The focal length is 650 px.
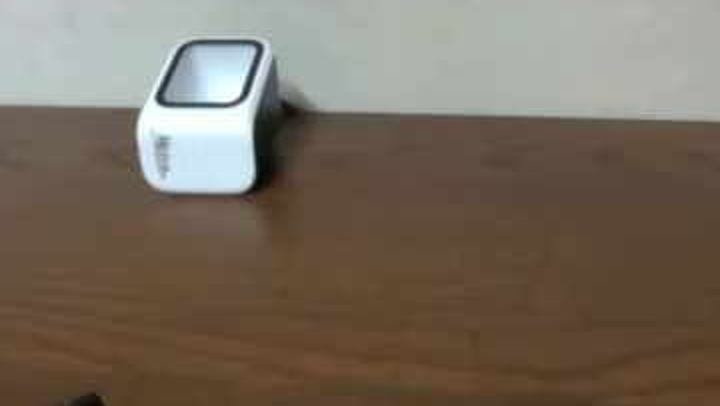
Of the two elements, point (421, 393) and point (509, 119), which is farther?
point (509, 119)

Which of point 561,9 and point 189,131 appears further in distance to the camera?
point 561,9

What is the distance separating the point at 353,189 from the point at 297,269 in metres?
0.104

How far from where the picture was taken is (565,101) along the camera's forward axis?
583mm

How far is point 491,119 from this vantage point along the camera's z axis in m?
0.596

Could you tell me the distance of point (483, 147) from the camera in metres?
0.547

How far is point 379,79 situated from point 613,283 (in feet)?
1.014

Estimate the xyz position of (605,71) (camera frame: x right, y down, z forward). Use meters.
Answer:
(0.220, -0.118, 0.562)

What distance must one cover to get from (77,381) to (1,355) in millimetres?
54

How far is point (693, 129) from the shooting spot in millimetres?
554

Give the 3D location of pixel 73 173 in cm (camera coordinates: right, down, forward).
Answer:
(-23.1, -2.4, 55.3)

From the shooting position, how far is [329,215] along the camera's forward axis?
0.469 meters

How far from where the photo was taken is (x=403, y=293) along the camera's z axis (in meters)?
0.387

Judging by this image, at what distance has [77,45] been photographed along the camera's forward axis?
0.646 m

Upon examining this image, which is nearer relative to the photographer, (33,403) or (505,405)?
(505,405)

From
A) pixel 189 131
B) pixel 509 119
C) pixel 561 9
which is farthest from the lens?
pixel 509 119

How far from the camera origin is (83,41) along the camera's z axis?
25.27 inches

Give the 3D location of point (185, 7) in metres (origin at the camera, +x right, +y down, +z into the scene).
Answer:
(-0.155, -0.177, 0.604)

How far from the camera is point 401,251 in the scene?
42.5 centimetres

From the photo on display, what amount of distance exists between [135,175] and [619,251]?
37.7cm

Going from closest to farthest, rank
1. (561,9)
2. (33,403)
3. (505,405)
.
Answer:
(505,405) < (33,403) < (561,9)

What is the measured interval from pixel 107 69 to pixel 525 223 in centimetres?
43.9

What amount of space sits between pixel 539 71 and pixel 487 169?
0.124 m
